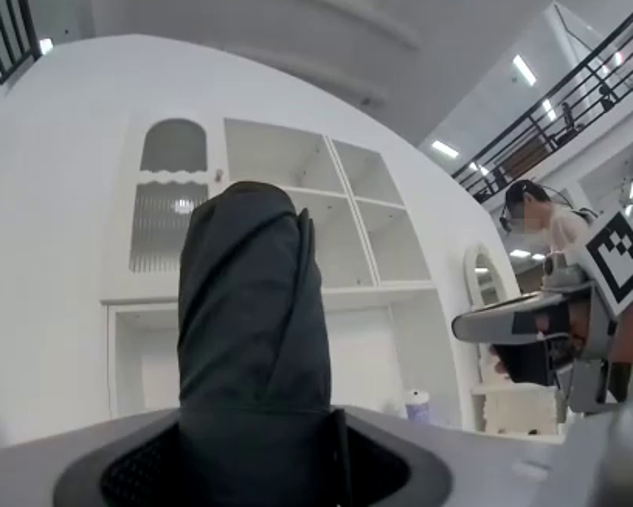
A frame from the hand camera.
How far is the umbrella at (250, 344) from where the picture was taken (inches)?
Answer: 3.1 inches
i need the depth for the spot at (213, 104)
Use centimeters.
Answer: 114.3 centimeters
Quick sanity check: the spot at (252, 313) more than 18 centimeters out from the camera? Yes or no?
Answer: no
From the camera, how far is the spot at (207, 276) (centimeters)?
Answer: 8.9 centimeters
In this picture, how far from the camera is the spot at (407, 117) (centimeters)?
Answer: 461.5 centimeters
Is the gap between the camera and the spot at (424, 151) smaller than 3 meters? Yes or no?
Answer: no
